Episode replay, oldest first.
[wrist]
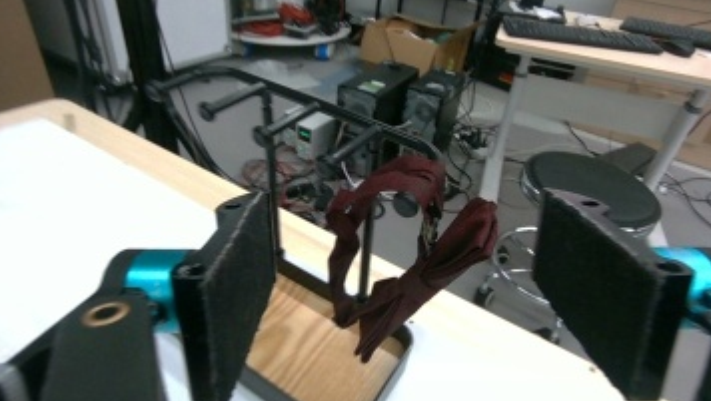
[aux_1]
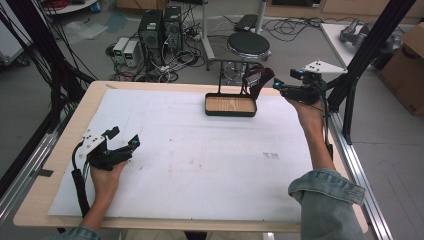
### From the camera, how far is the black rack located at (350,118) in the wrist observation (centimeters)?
26.3 cm.

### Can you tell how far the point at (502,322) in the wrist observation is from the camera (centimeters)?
39.7 cm.

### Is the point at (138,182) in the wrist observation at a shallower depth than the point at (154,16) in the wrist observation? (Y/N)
Y.

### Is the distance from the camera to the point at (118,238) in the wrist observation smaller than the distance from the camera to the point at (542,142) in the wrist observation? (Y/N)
Y.

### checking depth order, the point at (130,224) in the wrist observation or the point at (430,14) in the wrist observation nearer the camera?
The point at (130,224) in the wrist observation.

